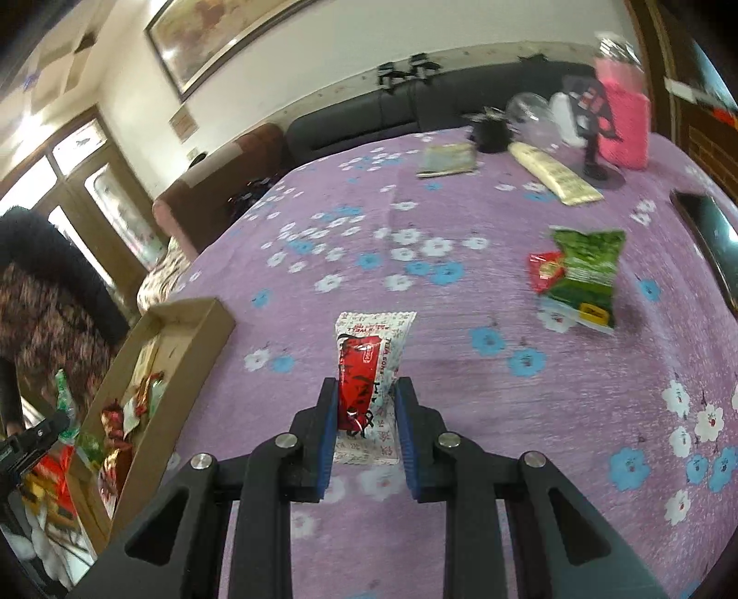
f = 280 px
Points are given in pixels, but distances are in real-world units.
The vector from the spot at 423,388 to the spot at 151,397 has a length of 26.6 centimetres.
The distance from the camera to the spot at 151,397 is 21.9 centimetres.
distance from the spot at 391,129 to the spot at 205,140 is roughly 168.1 centimetres
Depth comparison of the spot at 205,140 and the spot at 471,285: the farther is the spot at 205,140.
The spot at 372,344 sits 11.7 centimetres from the camera.
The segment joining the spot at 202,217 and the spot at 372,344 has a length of 143.8 centimetres.
